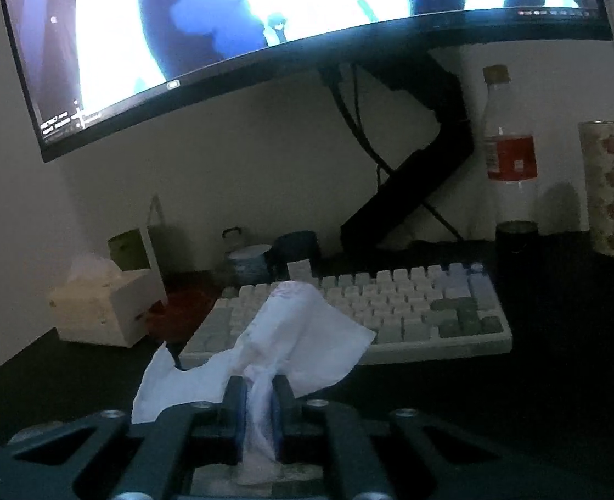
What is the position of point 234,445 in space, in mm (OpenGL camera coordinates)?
(-16, -44, -84)

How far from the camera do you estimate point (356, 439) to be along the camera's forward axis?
0.243 feet

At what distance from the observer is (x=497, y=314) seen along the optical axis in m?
0.33

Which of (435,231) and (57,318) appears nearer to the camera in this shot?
(57,318)

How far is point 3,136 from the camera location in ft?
2.21

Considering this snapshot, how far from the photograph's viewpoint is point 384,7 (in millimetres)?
288

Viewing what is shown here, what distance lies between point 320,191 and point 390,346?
0.33 metres

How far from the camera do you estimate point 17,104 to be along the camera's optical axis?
65.6cm

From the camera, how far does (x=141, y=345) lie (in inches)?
17.65

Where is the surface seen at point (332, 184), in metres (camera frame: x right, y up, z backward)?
(0.039, 0.096, -0.598)

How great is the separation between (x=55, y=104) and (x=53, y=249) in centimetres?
47.9

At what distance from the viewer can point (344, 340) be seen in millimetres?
161

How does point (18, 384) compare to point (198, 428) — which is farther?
point (18, 384)

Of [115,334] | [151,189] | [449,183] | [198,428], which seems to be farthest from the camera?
[151,189]

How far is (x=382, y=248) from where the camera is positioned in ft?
1.93

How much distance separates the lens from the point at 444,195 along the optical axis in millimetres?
560

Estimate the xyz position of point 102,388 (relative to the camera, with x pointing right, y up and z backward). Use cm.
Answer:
(-20.8, -14.1, -36.9)

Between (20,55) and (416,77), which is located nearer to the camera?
(20,55)

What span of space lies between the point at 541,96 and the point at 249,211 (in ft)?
1.58

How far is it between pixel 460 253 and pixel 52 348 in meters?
0.57

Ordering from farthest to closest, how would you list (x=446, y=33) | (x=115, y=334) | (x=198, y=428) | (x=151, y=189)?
1. (x=151, y=189)
2. (x=115, y=334)
3. (x=446, y=33)
4. (x=198, y=428)

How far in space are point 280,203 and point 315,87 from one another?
18.4cm

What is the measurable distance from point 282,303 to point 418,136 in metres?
0.46
